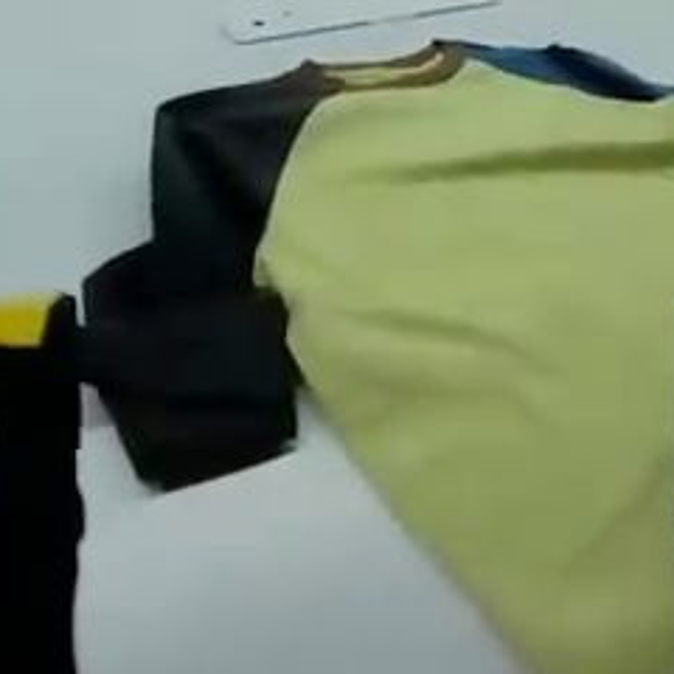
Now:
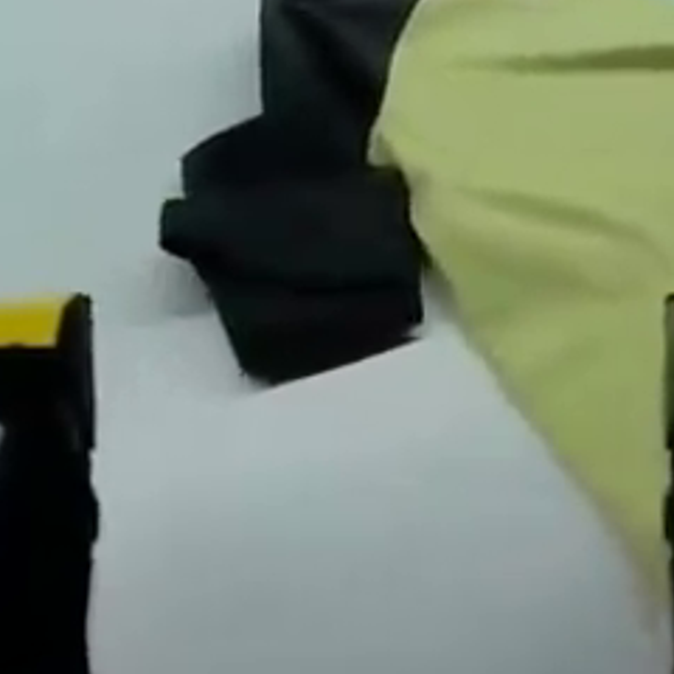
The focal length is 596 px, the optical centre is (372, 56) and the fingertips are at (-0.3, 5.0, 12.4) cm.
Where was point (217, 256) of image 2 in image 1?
[109, 379]
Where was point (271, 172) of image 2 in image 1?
[158, 297]
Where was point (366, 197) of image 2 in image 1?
[245, 321]
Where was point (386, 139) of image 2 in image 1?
[267, 260]
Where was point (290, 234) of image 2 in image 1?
[175, 357]
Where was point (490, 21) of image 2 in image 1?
[380, 130]
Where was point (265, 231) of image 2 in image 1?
[150, 356]
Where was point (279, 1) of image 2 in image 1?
[171, 123]
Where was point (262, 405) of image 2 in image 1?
[157, 510]
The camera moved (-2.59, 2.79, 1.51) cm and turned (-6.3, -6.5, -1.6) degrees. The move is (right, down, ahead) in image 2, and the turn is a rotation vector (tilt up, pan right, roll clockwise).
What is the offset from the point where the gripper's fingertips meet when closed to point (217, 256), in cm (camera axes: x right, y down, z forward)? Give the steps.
In image 1: (109, 379)
Lens distortion: too large to triangulate
Estimated depth: about 19.4 cm
Right of the camera: about -5.4 cm
Down from the camera: about 6.9 cm
From the fingertips = (right, down, depth) - fingertips = (-5.4, 6.9, 19.4) - (-0.3, 5.0, 12.4) = (-5.1, 1.9, 7.0) cm
Would the fingertips close on that exact spot? no
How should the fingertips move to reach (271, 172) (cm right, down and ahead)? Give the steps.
In image 1: (158, 297)
Lens distortion: too large to triangulate
Estimated depth: about 23.9 cm
Right of the camera: about -4.2 cm
Down from the camera: about 4.8 cm
From the fingertips = (right, down, depth) - fingertips = (-4.2, 4.8, 23.9) - (-0.3, 5.0, 12.4) = (-3.9, -0.2, 11.5) cm
Would the fingertips close on that exact spot? no
